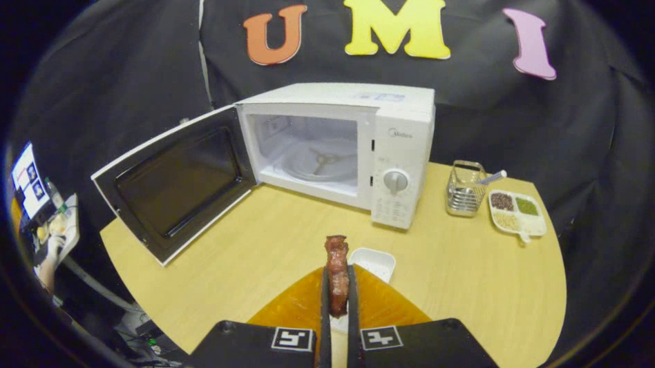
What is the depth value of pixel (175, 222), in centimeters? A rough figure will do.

40 centimeters

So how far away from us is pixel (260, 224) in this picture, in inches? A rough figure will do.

19 inches

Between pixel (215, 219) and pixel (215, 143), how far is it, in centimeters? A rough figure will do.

21 centimeters

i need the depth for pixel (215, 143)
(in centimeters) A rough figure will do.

46 centimeters

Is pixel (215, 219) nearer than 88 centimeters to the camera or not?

Yes

